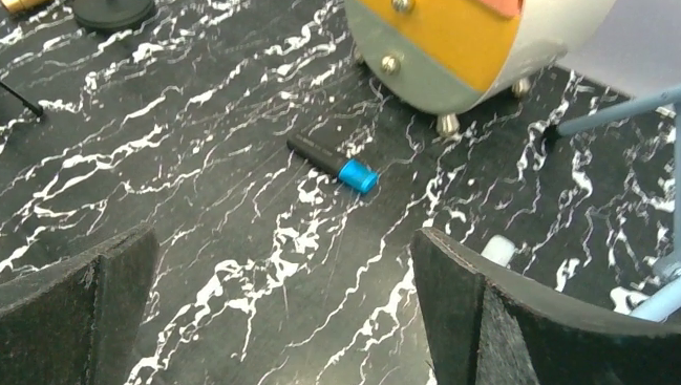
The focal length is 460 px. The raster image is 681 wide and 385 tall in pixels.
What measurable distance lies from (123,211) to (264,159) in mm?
152

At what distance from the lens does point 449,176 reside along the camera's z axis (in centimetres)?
49.3

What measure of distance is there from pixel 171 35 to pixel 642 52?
1.974 feet

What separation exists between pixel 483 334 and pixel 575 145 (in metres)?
0.510

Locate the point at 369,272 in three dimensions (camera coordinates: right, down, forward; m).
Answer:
(0.026, 0.072, 0.418)

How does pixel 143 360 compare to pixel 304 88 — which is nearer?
pixel 143 360

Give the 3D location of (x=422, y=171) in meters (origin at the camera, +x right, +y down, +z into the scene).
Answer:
(0.086, -0.023, 0.494)

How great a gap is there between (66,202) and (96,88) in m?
0.170

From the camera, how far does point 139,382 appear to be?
345 mm

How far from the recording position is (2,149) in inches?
18.28

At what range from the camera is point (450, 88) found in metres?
0.456

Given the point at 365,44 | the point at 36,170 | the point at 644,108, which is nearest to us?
the point at 644,108

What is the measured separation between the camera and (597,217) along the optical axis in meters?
0.477

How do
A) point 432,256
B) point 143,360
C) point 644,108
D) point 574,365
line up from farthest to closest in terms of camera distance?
1. point 644,108
2. point 143,360
3. point 432,256
4. point 574,365

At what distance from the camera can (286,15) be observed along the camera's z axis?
0.645 m

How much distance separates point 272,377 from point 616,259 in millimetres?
338

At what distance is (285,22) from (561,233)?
0.442 m

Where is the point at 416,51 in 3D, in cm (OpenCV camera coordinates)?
(7.7, -14.4, 47.0)

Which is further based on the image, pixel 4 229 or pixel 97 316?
pixel 4 229

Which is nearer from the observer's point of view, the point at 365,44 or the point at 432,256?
the point at 432,256

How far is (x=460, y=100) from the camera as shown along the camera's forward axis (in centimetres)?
45.5

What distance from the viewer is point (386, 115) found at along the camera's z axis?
540mm

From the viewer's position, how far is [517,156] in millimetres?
517
